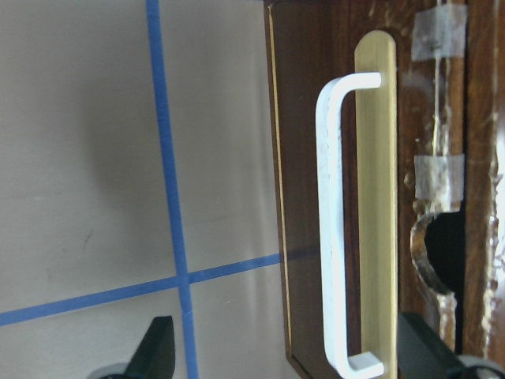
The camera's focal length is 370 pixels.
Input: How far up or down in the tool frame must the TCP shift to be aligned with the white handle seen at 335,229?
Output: 3.4 cm up
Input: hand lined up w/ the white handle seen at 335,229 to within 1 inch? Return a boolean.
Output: false
